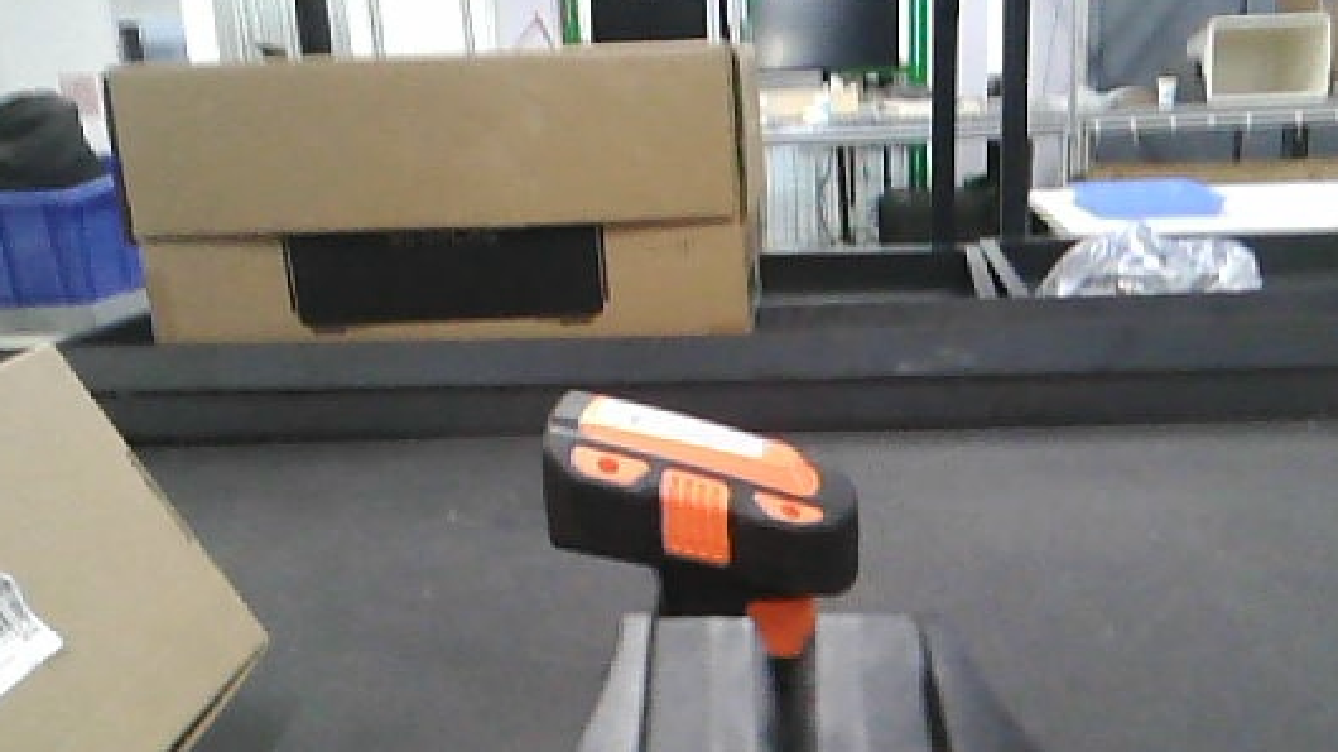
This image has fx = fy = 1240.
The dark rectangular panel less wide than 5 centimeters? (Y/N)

N.

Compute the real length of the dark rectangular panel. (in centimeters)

It measures roughly 25.0 centimeters.

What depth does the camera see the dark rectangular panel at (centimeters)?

Depth: 99.9 centimeters.

